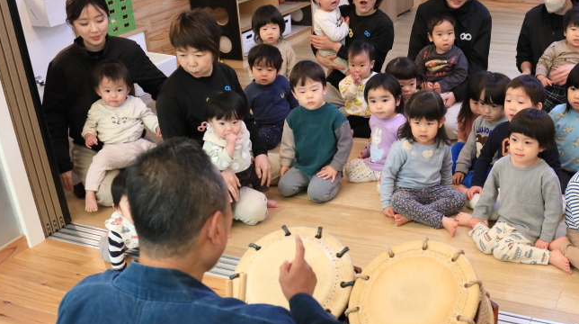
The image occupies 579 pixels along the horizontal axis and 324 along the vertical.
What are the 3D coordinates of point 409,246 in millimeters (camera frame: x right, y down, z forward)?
(390, 274, 2213)

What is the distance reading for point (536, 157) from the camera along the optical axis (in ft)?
9.18

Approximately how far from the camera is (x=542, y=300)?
8.39 feet

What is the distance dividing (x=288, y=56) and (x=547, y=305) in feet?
7.99

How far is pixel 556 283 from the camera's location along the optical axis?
2.66 metres

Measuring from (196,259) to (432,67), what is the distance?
295cm

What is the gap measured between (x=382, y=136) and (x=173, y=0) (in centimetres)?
277

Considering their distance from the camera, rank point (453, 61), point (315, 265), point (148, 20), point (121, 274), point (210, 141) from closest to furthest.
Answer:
point (121, 274) < point (315, 265) < point (210, 141) < point (453, 61) < point (148, 20)

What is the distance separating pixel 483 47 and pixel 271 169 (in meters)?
1.55

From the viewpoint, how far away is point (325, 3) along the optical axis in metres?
4.33

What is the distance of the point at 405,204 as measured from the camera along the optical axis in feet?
10.4

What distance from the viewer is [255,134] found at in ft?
11.7

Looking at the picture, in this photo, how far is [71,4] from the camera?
3.47 m

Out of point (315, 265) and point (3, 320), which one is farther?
point (3, 320)

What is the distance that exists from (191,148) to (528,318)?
1.60 m

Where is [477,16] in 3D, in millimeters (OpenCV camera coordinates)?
(1148, -886, 4166)

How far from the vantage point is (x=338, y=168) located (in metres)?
3.58

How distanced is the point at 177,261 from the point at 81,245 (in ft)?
6.82

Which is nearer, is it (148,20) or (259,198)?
(259,198)

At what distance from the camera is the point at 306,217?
3.39m

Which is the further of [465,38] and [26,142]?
[465,38]

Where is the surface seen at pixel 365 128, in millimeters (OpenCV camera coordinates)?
(474, -209, 4285)

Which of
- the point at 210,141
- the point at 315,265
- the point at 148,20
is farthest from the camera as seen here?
the point at 148,20
